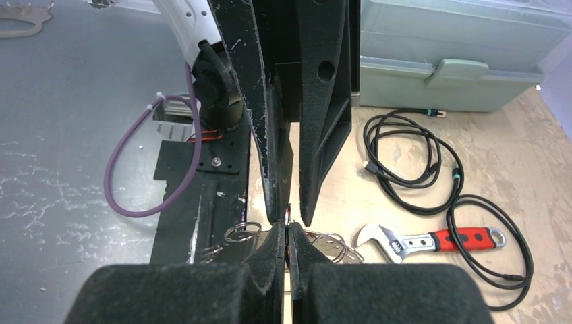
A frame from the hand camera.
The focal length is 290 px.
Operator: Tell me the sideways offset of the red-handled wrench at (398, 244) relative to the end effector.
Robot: Right: 15.4 cm.
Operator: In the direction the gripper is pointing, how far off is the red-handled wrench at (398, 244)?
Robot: Approximately 12.0 cm.
